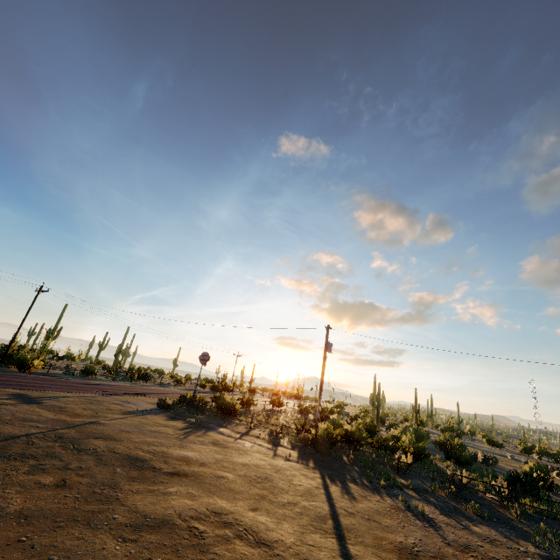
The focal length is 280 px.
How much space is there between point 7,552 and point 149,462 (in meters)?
5.26

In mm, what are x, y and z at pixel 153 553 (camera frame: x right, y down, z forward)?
(-2353, 5089, 5211)

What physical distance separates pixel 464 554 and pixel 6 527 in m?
10.9

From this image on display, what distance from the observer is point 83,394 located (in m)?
20.2

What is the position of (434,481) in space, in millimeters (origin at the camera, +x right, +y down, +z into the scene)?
(8519, 11125, 15445)

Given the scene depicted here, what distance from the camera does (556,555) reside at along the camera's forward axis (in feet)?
28.8

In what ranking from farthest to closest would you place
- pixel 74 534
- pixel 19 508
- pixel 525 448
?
1. pixel 525 448
2. pixel 19 508
3. pixel 74 534

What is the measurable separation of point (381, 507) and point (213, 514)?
649 cm

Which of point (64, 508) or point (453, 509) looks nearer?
point (64, 508)

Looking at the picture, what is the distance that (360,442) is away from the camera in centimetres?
2030

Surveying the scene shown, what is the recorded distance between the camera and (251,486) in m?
9.48

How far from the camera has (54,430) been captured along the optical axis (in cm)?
1088

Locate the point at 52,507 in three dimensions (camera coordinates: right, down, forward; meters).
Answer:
(-4.90, 4.90, 6.02)

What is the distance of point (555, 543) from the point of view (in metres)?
9.75

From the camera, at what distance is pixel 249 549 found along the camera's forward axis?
5918 mm

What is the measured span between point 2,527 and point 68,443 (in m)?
5.36

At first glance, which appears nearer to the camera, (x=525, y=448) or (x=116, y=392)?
(x=116, y=392)

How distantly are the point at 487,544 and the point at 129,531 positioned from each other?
34.2 ft

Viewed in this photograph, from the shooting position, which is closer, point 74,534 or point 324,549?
point 74,534

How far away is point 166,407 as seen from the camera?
20.5 meters

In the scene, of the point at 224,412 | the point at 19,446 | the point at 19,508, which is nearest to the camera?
the point at 19,508

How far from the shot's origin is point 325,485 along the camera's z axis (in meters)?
11.2

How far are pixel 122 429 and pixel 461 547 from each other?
13365 millimetres
